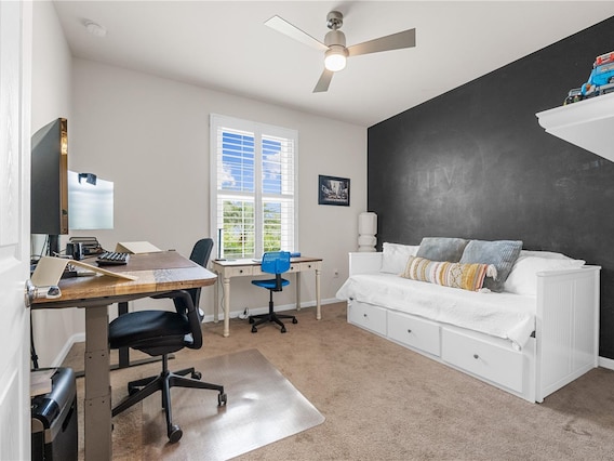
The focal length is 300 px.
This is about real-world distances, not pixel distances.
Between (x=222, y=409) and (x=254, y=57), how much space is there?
292 cm

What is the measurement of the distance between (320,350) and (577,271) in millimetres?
2067

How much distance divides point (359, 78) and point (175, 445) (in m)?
3.43

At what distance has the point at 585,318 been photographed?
222 centimetres

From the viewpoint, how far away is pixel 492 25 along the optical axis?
2383 mm

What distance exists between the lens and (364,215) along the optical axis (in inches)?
176

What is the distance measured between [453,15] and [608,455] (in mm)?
2876

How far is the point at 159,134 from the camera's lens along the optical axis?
333 cm

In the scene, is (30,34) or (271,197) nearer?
(30,34)

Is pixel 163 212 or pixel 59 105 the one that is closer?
pixel 59 105

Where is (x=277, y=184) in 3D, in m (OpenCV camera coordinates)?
(-0.39, -0.60, 4.02)

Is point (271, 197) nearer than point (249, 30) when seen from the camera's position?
No

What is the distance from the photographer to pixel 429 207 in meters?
3.78

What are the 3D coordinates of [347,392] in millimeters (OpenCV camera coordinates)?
(271, 1070, 2001)

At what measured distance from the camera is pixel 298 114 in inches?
164

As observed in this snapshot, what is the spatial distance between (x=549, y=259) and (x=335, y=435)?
2176 millimetres

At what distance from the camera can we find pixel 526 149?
9.24ft

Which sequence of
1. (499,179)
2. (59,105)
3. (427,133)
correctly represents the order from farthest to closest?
(427,133), (499,179), (59,105)

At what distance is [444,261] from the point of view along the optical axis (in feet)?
10.2

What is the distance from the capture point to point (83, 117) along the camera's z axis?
299cm

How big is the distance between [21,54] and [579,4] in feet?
10.6

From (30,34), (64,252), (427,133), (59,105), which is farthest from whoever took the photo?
(427,133)

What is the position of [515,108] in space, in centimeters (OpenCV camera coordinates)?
(204, -119, 290)
